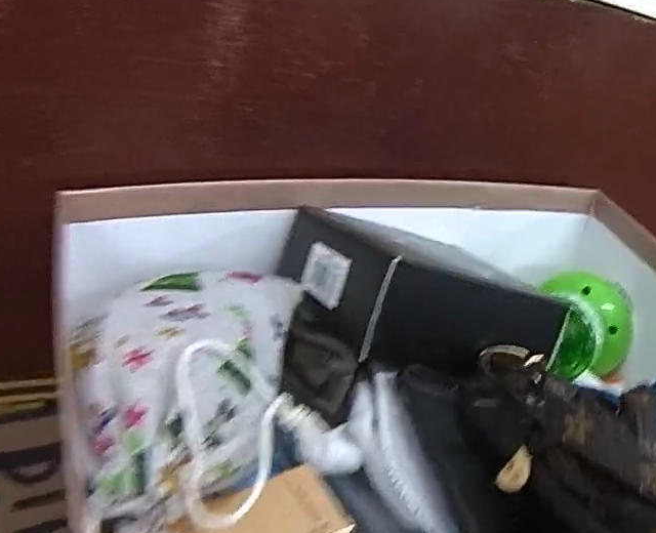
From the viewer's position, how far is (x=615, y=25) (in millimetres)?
396

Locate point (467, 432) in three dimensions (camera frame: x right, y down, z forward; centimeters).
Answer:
(5.0, 5.9, 26.6)

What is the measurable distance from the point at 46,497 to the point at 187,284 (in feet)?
0.431

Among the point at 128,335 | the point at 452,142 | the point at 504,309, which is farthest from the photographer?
the point at 452,142

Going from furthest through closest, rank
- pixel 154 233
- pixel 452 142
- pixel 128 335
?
1. pixel 452 142
2. pixel 154 233
3. pixel 128 335

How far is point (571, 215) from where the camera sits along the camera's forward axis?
428 millimetres

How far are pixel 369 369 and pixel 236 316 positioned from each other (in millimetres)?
61

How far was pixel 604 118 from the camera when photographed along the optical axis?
0.422 metres

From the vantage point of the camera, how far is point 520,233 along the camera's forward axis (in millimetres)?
422

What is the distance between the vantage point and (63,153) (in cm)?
33.5

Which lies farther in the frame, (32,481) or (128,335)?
(32,481)

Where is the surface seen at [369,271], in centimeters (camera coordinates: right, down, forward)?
(1.6, 0.2, 30.6)

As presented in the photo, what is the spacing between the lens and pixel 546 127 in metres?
0.413

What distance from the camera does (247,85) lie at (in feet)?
1.151

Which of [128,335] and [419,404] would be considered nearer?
[128,335]

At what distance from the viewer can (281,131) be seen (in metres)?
0.366

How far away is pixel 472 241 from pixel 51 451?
247mm

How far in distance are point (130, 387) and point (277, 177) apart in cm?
17.0

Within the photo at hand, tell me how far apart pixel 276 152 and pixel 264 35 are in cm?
5.9

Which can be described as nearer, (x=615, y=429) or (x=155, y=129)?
(x=615, y=429)

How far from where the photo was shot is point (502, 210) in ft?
1.360

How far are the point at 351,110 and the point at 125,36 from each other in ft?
0.382

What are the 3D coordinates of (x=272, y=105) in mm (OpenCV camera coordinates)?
(-28, -77, 359)
